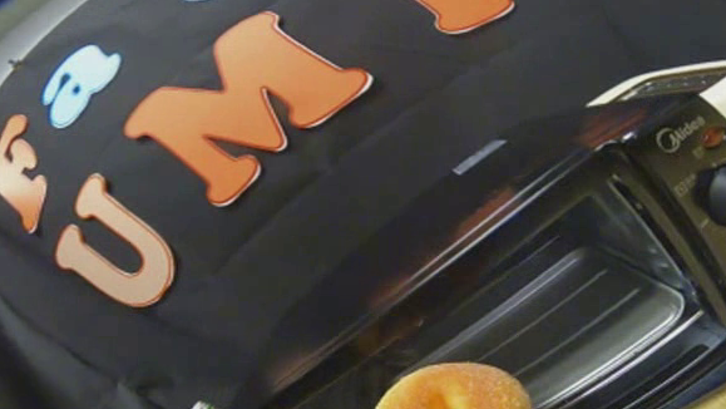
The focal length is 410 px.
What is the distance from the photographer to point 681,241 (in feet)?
0.457

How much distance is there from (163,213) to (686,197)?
824 mm

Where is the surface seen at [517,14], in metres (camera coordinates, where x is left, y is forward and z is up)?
(-0.237, 0.608, 0.395)

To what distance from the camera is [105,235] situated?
2.583 feet

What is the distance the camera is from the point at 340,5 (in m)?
0.641

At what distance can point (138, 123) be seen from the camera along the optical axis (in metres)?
0.723

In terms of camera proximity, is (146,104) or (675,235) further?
(146,104)

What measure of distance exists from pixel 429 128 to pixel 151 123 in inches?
20.95

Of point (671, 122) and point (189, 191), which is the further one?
point (189, 191)

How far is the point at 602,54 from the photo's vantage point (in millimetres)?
598

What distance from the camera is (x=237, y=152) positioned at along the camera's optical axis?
0.716 metres

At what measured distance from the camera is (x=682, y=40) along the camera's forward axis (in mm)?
558

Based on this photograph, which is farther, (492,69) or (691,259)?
(492,69)

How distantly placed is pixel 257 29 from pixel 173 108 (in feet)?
0.729

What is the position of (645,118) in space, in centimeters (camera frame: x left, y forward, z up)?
(-11.0, 13.6, 4.7)

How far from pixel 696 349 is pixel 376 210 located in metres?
0.578

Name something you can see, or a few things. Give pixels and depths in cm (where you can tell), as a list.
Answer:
- wire rack (571, 316)
- black toaster oven (515, 227): 16.2 cm

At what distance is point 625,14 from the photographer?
57.2cm
